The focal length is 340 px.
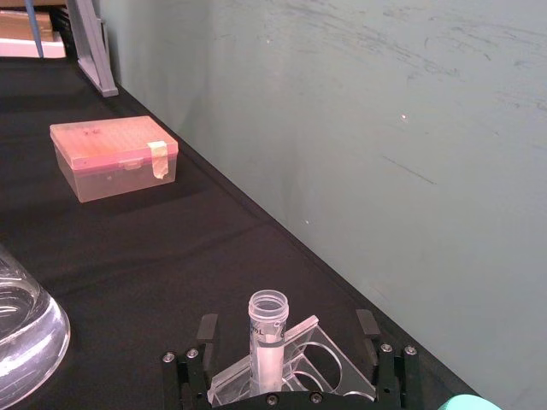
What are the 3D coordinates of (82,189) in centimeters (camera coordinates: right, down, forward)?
(-20.1, -1.8, 35.4)

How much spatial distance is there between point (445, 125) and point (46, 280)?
0.594 metres

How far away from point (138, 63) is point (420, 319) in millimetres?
1326

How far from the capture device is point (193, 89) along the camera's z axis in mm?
1090

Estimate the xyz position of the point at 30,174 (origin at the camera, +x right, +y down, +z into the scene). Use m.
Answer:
(-0.276, -0.036, 0.381)

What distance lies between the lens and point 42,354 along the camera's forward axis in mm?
208

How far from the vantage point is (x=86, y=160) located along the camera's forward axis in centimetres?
33.9

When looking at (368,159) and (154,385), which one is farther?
(368,159)

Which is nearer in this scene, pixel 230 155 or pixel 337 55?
pixel 337 55

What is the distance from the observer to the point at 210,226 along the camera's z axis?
1.226 ft

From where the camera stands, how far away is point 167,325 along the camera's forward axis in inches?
10.66

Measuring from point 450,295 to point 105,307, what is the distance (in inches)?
24.30

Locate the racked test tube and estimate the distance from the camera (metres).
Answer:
(267,312), 0.151 metres

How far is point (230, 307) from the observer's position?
0.296m

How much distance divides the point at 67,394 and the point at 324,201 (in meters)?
0.670

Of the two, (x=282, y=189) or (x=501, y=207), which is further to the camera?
(x=282, y=189)

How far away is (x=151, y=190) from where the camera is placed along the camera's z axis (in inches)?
15.91

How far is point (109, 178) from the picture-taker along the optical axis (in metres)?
0.363
